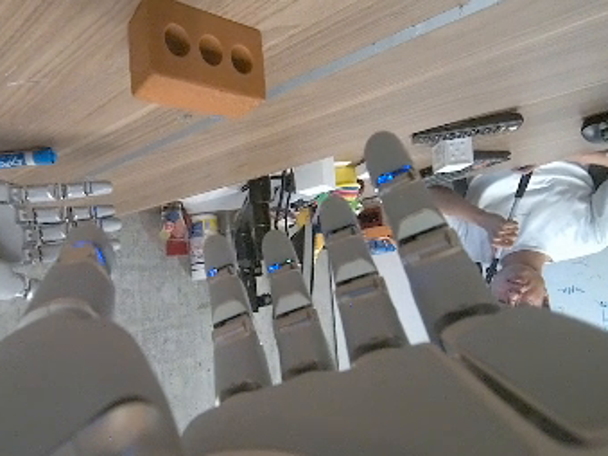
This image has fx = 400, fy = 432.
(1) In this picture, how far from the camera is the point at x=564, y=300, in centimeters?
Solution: roughly 188.0 centimeters
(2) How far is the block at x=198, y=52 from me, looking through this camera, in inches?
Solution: roughly 11.4 inches
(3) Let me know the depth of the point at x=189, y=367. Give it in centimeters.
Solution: roughly 129.1 centimeters
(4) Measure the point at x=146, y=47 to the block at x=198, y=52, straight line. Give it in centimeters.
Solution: roughly 3.9 centimeters
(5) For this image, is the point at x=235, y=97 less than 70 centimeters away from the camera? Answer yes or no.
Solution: yes
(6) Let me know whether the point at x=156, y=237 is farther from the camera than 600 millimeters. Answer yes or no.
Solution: yes
